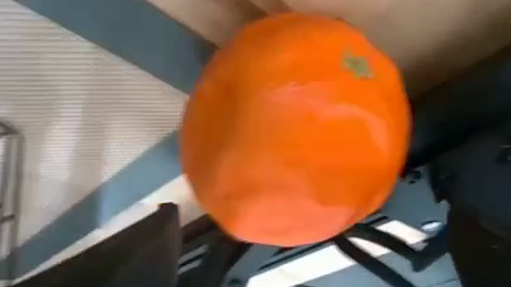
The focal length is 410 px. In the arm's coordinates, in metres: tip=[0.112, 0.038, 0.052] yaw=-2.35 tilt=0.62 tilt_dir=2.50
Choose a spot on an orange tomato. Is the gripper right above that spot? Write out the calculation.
Orange tomato: at (297, 127)
Spot straight below the gripper: (321, 218)
Offset right in the image ≈ -0.006 m
Offset up in the image ≈ 0.024 m
Image right, in the arm's axes = (cos(yaw), sin(yaw)) = (cos(-2.35), sin(-2.35)) = (-0.703, -0.711)
Image up, in the arm's axes = (-sin(yaw), cos(yaw)) = (0.711, -0.703)
Move = offset right × image right + offset up × image up = -0.006 × (-0.703, -0.711) + 0.024 × (0.711, -0.703) = (0.021, -0.013) m
Target = tip + move = (0.112, 0.038) + (0.021, -0.013) = (0.133, 0.025) m
Length of the move = √(0.021² + (-0.013)²) = 0.025 m
Lined up (within 0.02 m)? 0.025 ≥ 0.02, so no
